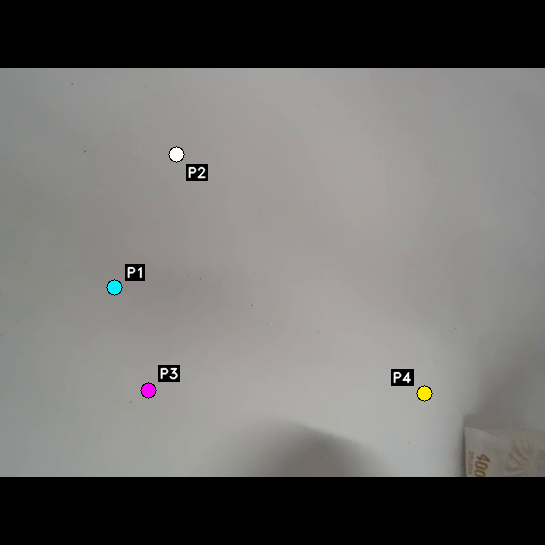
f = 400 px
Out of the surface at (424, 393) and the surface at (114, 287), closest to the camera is the surface at (114, 287).
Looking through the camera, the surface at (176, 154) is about 25 cm away.
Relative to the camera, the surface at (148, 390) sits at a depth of 22 cm.
